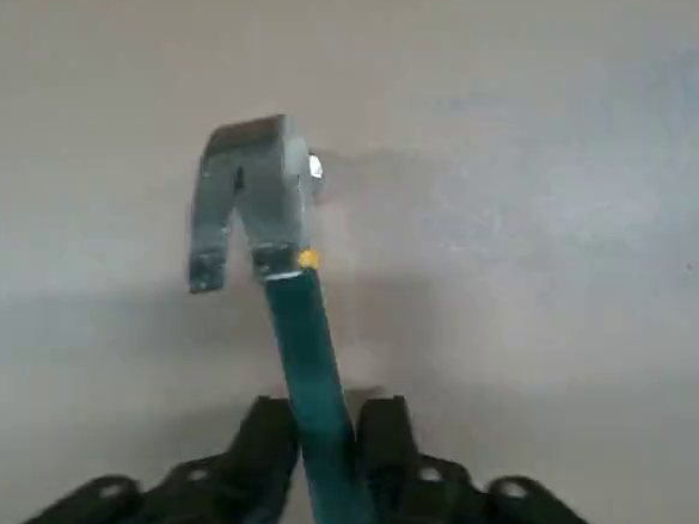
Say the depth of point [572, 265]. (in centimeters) 18.1 cm.
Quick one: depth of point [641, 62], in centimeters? 18.1 cm.
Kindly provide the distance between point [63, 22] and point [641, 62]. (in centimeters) 23.6 cm.
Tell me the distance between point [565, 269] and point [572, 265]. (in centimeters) 0.3 cm.
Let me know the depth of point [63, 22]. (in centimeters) 19.7 cm.
